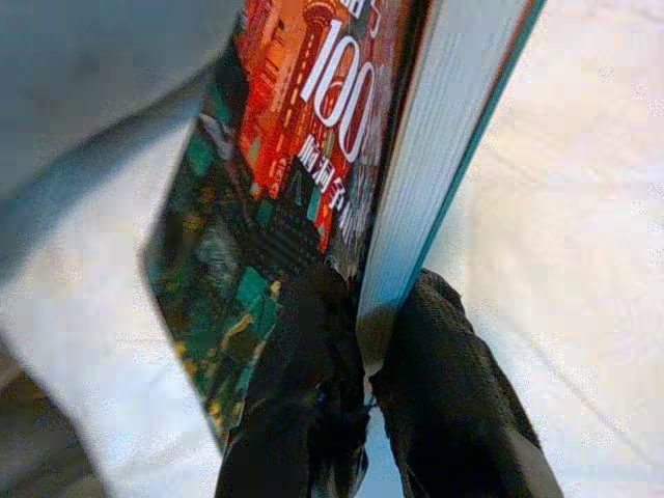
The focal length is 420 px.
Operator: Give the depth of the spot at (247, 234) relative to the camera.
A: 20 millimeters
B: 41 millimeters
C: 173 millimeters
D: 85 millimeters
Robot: C
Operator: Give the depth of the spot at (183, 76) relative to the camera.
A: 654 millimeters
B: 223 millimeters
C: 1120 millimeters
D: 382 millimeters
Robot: B
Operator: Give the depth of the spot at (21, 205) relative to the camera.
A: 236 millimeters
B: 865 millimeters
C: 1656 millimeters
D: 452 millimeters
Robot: A
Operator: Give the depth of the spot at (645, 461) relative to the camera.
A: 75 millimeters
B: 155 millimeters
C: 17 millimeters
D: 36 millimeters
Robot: B
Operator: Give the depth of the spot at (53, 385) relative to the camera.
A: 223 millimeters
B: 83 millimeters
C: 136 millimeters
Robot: A
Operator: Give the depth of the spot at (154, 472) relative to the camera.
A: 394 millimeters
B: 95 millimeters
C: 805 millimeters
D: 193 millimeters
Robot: D
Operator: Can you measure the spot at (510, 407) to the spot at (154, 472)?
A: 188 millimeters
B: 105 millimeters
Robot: A
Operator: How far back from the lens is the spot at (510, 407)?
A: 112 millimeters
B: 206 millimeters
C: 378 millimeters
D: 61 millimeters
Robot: D
